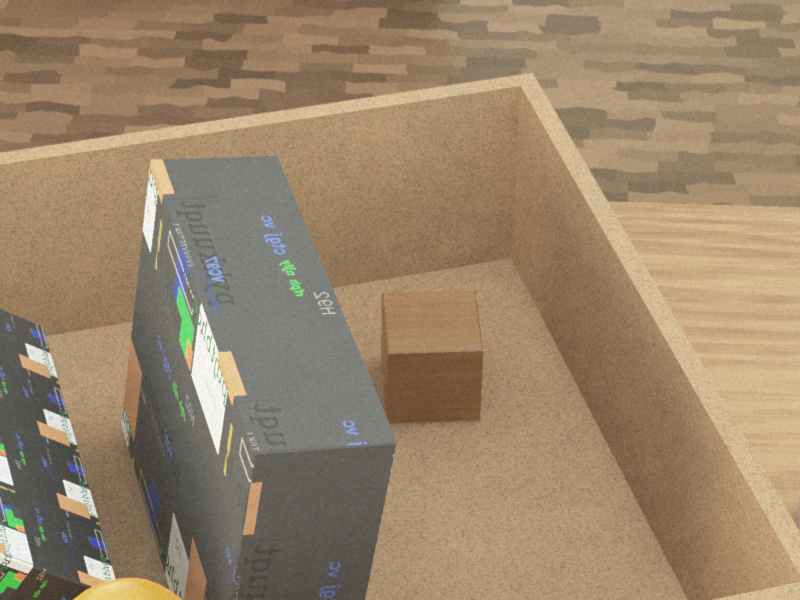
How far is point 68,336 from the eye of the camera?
132.0cm

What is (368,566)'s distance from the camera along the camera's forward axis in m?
1.06

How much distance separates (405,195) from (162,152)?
14.2 cm

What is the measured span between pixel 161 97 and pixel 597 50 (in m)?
0.55

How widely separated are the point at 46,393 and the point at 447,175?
0.29 meters

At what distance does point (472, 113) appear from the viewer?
51.46 inches

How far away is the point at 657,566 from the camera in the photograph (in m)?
1.19

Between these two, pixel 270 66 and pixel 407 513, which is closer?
pixel 407 513

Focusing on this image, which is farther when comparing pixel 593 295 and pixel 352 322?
pixel 352 322

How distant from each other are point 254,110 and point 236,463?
1937mm

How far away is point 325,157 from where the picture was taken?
129.8cm

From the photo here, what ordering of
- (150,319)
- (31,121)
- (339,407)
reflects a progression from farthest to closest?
(31,121) → (150,319) → (339,407)

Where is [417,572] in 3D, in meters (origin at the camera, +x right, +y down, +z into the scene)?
(0.008, 0.132, 1.186)

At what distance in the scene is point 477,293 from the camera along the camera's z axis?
53.30 inches

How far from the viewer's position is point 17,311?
1.30 meters

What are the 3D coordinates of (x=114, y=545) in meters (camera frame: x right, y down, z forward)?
(-0.140, 0.120, 1.198)

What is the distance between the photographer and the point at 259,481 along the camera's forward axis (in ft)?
3.31

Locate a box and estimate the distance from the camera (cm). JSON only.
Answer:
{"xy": [249, 394], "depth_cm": 102.8}
